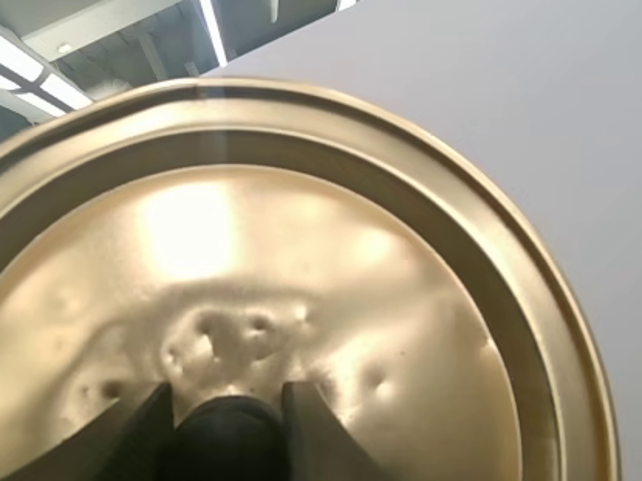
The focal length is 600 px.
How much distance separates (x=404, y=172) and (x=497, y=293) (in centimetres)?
3.5

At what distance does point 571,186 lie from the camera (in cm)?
41.4

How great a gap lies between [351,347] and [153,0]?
258.2cm

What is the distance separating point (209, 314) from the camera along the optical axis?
13.4cm

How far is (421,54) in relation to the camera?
0.446 metres

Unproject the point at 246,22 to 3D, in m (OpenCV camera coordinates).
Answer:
(-0.352, -1.028, 2.849)

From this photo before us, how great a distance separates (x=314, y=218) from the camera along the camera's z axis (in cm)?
14.4

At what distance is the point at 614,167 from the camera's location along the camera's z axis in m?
0.418

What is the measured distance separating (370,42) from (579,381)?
0.363 m

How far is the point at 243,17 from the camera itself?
284.7 cm

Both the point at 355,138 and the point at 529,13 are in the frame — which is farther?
the point at 529,13

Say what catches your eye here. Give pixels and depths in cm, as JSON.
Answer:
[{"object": "lid", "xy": [251, 276], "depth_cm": 13.8}]

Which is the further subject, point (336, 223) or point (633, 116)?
point (633, 116)

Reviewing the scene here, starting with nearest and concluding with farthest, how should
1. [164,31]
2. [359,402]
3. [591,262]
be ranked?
1. [359,402]
2. [591,262]
3. [164,31]

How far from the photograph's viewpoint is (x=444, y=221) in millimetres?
142

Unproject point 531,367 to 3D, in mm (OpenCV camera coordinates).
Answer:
(47, 29, 137)

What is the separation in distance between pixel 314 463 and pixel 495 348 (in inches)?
2.76

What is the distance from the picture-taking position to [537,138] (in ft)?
1.405
